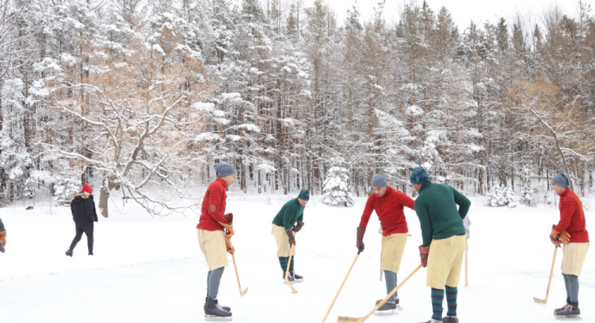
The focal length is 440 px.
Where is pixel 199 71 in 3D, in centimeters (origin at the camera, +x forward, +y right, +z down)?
(2890, -603, -564)

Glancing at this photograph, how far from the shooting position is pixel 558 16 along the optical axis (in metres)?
34.9

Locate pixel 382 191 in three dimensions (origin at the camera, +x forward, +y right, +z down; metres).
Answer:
(5.79, 1.16, 0.41)

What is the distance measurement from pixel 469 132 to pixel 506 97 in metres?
5.44

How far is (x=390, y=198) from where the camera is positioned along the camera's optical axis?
5.88 metres

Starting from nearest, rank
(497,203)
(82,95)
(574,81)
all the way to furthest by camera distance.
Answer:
(82,95), (497,203), (574,81)

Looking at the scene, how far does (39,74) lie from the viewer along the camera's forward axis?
3158 cm

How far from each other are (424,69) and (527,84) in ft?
22.2

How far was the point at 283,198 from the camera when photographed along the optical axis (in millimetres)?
28236

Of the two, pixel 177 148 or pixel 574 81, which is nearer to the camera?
pixel 177 148

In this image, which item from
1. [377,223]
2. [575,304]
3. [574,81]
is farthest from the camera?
[574,81]

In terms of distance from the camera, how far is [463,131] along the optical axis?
92.4ft

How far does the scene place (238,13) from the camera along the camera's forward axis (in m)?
34.0

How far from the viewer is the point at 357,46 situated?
97.6ft

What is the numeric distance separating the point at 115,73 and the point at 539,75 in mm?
26487

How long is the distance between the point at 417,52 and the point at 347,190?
40.1 ft

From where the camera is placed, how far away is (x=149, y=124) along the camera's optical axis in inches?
718

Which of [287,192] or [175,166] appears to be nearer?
[175,166]

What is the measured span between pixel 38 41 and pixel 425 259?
3323 cm

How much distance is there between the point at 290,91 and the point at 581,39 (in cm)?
2260

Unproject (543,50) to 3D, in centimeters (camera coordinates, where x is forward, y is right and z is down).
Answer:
(3267, 1925, -870)

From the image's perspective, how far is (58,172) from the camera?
28631mm

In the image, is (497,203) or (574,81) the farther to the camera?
(574,81)
